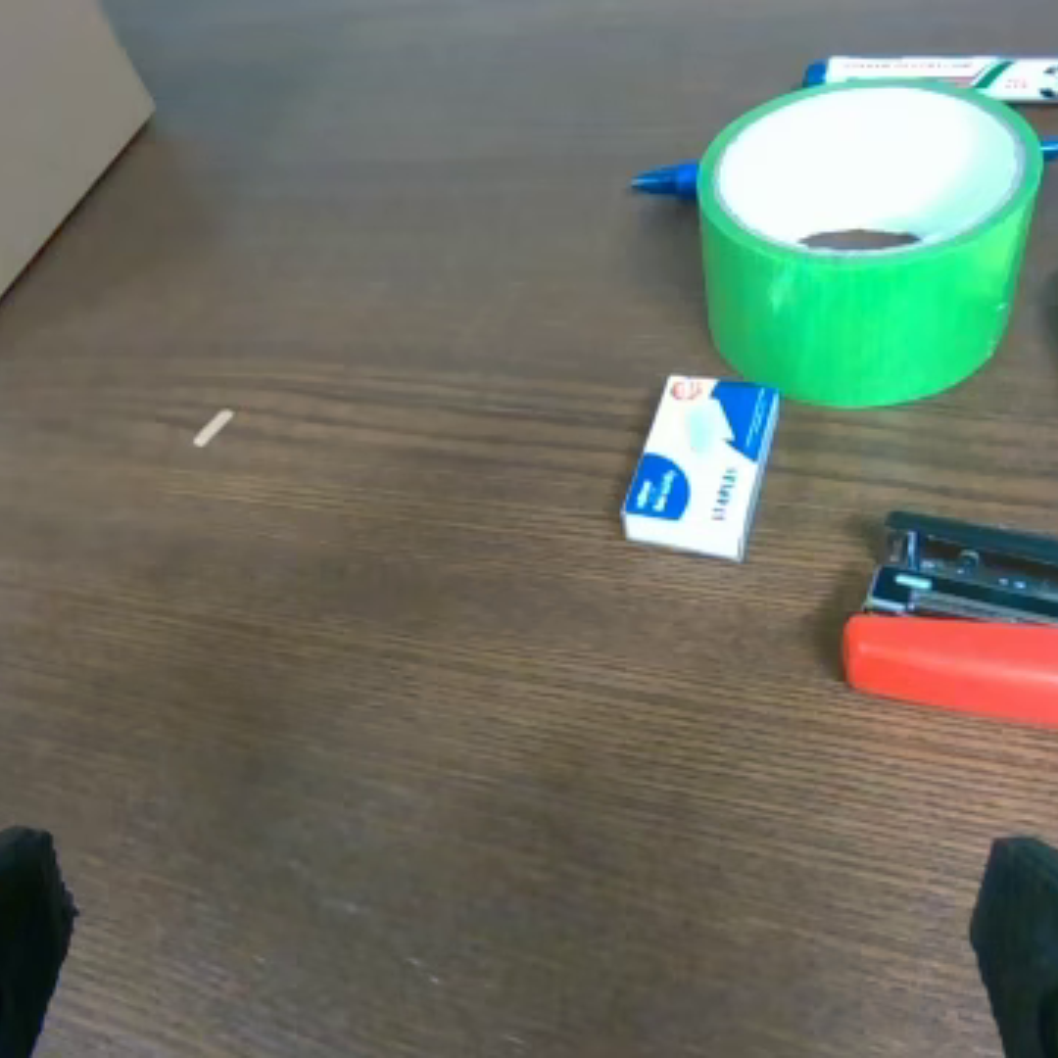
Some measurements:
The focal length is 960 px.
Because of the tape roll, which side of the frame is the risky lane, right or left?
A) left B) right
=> B
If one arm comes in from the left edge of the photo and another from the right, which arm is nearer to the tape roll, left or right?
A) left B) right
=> B
